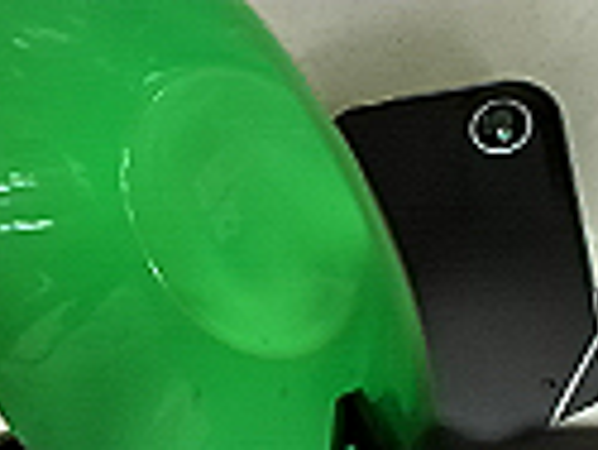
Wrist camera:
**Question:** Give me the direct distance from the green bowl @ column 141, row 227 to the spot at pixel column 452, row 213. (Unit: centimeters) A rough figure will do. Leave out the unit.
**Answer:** 31

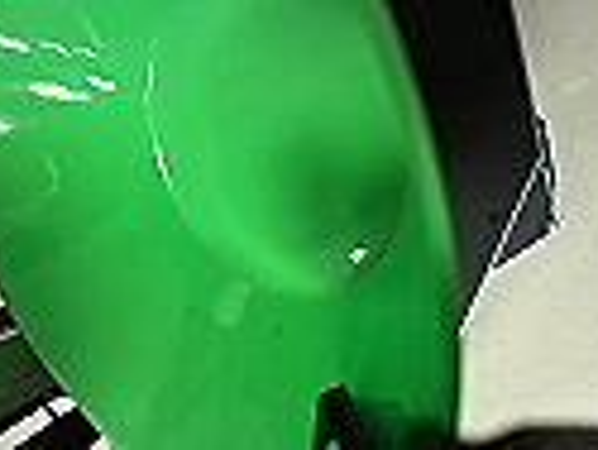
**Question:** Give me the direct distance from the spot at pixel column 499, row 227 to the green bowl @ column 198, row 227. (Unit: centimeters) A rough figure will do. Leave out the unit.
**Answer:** 31

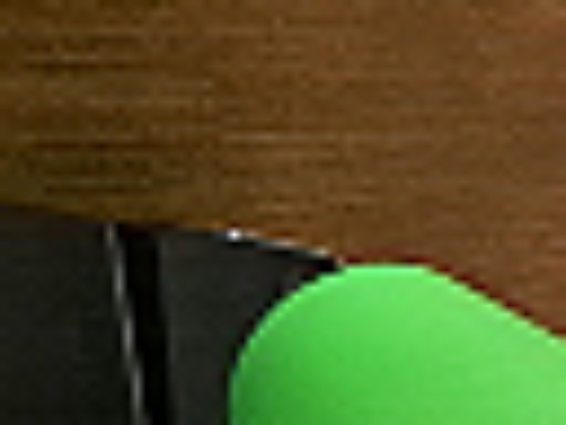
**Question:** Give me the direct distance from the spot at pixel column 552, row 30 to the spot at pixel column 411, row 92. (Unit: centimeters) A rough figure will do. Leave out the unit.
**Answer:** 44

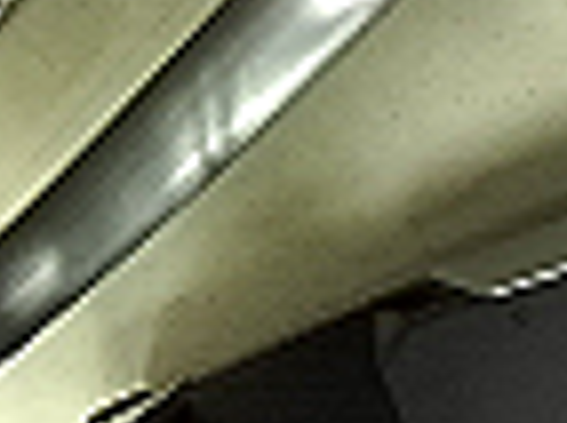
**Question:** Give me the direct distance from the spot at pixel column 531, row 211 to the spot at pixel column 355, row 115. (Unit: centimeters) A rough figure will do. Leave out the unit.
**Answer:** 20

